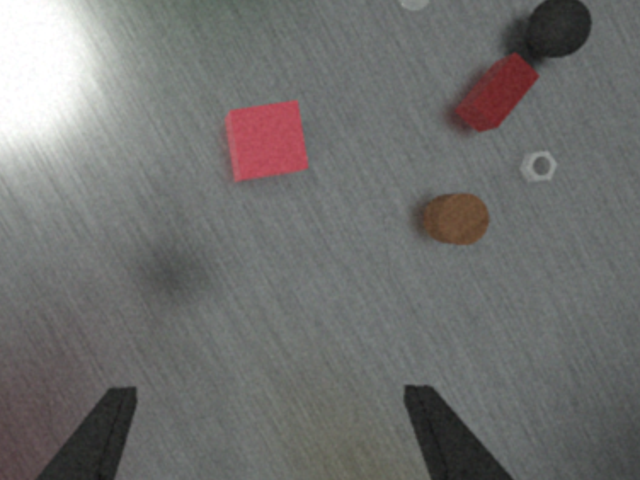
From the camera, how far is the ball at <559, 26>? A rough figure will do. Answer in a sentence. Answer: The range from the camera to the ball at <559, 26> is 0.48 m.
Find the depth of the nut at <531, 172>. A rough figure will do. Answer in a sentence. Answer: The distance from the camera to the nut at <531, 172> is 0.51 m.
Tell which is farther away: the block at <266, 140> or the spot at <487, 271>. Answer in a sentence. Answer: Between the block at <266, 140> and the spot at <487, 271>, the one lying at greater depth is the spot at <487, 271>.
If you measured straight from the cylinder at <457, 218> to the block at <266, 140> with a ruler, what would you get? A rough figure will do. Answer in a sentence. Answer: The actual distance between the cylinder at <457, 218> and the block at <266, 140> is close to 0.14 m.
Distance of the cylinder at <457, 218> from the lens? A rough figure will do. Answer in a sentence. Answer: The depth of the cylinder at <457, 218> is 0.48 m.
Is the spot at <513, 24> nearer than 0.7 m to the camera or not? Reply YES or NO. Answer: YES
